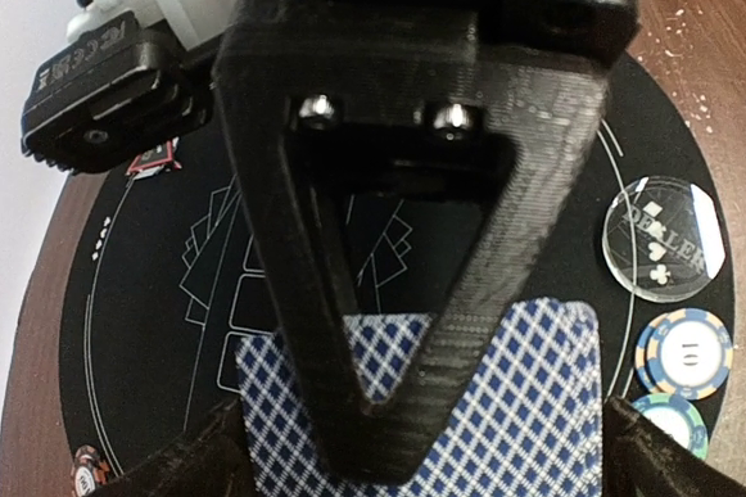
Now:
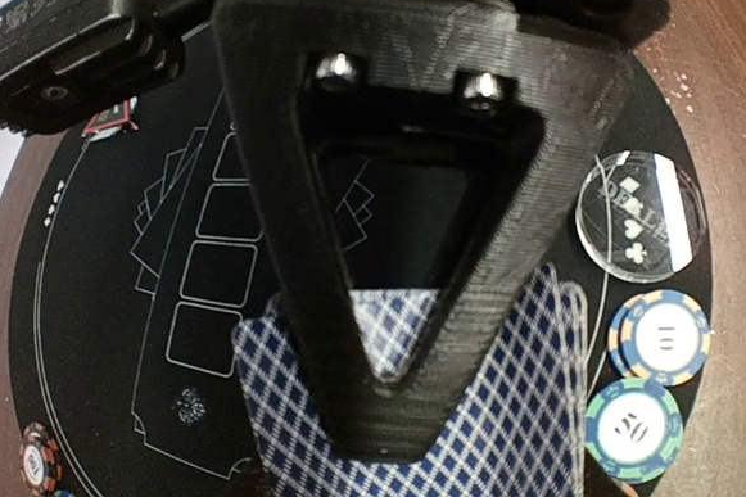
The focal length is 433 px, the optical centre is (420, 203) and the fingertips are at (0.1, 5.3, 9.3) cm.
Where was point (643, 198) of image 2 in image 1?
[666, 221]
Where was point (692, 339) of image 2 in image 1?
[715, 354]
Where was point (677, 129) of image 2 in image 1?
[697, 150]
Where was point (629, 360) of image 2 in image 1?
[655, 376]
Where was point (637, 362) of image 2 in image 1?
[662, 378]
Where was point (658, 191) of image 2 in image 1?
[679, 214]
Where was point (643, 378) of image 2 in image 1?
[669, 393]
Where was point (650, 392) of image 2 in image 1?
[675, 406]
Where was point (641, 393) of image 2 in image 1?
[666, 407]
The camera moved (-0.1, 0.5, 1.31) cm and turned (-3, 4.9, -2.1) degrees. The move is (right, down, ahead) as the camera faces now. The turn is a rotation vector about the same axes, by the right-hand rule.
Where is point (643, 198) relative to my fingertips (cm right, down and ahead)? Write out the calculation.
Same point in image 1: (666, 221)
Lens distortion: too large to triangulate
Depth by eye ≈ 17.7 cm
Right of the camera ≈ 10.1 cm
Down from the camera ≈ -0.2 cm
Offset = (right, down, depth) - fingertips = (10.1, -0.2, 17.7) - (0.1, 5.3, 9.3) = (10.0, -5.5, 8.4) cm
Between the fingers? no
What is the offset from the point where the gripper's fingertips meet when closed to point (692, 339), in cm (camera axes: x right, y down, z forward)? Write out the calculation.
Same point in image 1: (715, 354)
Lens distortion: too large to triangulate
Depth by eye ≈ 14.6 cm
Right of the camera ≈ 11.1 cm
Down from the camera ≈ 5.5 cm
Offset = (right, down, depth) - fingertips = (11.1, 5.5, 14.6) - (0.1, 5.3, 9.3) = (11.0, 0.2, 5.3) cm
Between the fingers? no
